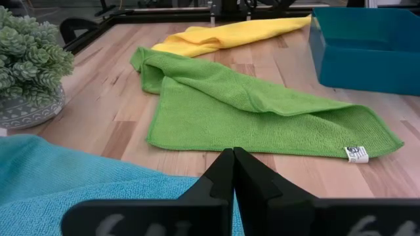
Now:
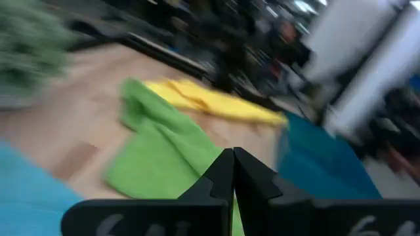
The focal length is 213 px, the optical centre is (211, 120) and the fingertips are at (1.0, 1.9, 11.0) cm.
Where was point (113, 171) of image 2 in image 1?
[154, 135]
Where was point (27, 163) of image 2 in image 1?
[80, 155]
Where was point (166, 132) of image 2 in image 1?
[188, 82]
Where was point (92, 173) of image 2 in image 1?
[137, 143]
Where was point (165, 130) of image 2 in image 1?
[186, 81]
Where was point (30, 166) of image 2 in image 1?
[83, 156]
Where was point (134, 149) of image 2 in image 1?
[165, 109]
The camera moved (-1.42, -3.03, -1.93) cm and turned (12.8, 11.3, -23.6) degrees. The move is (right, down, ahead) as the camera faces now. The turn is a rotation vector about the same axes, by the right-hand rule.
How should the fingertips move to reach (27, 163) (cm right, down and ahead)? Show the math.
Match in image 1: (80, 155)
Lens distortion: small
With the camera's turn undone = (80, 155) rotated by (-12.8, -11.3, 23.6) degrees = (-7, 137)
Disparity in x = -7 - 27 = -34 px
Pixels from centre = -7 - 211 = -218 px
Depth = (focal length * move right - pixels from centre * move ahead) / disparity = (213 * (-1.42) - (-218) * (-1.93)) / (-34) = (-302.46 - 420.74) / (-34) = -723.2 / (-34) = 21.3 cm
Right of the camera ≈ -18.7 cm
Down from the camera ≈ 4.4 cm
From the fingertips = (right, down, depth) - fingertips = (-18.7, 4.4, 21.3) - (1.0, 1.9, 11.0) = (-19.7, 2.5, 10.3) cm
Would the fingertips close on that exact spot? no
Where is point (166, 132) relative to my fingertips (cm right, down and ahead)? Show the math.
Match in image 1: (188, 82)
Lens distortion: small
With the camera's turn undone = (188, 82) rotated by (-12.8, -11.3, 23.6) degrees = (154, 114)
Disparity in y = 114 - 132 = -18 px
Pixels from centre = 114 - 120 = -6 px
Depth = (focal length * move down - pixels from centre * move ahead) / disparity = (213 * (-3.03) - (-6) * (-1.93)) / (-18) = (-645.39 - 11.58) / (-18) = -656.97 / (-18) = 36.5 cm
Right of the camera = (x - centre x) * depth / focal length = (166 - 211) * 36.5 / 213 = -7.7 cm
Down from the camera = (y - centre y) * depth / focal length = (132 - 120) * 36.5 / 213 = 2.1 cm
From the fingertips = (right, down, depth) - fingertips = (-7.7, 2.1, 36.5) - (1.0, 1.9, 11.0) = (-8.7, 0.2, 25.5) cm
Would the fingertips close on that exact spot? no
